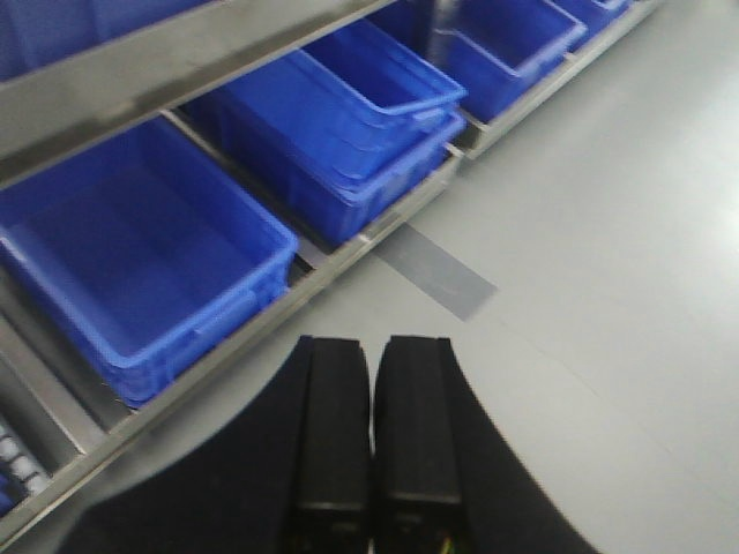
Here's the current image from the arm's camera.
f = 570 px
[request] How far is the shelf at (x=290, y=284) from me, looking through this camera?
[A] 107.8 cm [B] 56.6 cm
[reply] A
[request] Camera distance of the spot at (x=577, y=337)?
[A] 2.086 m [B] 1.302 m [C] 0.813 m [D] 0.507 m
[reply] B
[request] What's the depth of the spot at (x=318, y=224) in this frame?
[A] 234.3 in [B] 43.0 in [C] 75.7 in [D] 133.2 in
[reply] B
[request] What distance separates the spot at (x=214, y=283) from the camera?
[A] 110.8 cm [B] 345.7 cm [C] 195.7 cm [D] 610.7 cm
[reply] A
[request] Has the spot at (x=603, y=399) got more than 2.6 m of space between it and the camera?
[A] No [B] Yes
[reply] A
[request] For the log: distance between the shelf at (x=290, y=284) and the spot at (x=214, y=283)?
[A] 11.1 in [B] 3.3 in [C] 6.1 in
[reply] C
